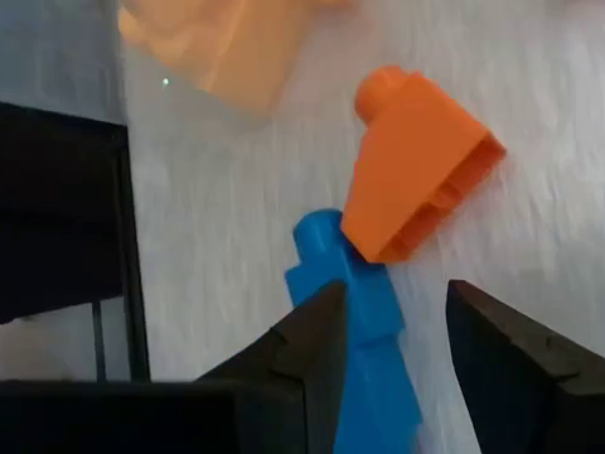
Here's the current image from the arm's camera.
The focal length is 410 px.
Operator: Scanning upward from the bottom edge of the image, which of the orange block at x=417, y=167 or the blue block at x=363, y=339 do you hit last?
Robot: The orange block
Operator: Taking the top-left corner as the origin, which would have the minimum y pixel coordinate, the blue block at x=363, y=339 or the orange block at x=417, y=167?
Robot: The orange block
